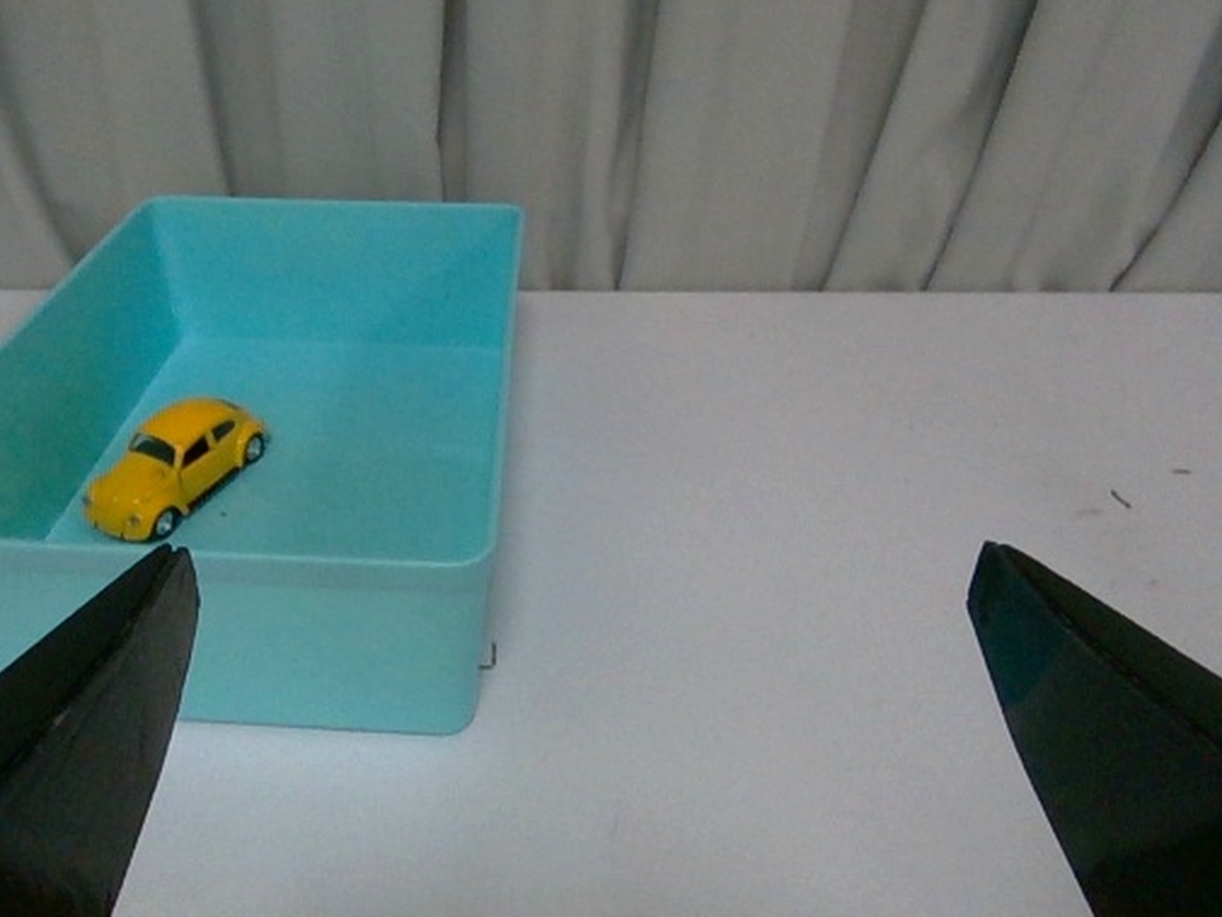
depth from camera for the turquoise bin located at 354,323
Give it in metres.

0.619 m.

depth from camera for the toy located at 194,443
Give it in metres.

0.475 m.

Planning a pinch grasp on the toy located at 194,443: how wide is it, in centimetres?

4.6 cm.

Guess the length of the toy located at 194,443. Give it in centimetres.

8.9 cm.

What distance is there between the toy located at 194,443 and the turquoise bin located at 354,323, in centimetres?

16.8 cm.

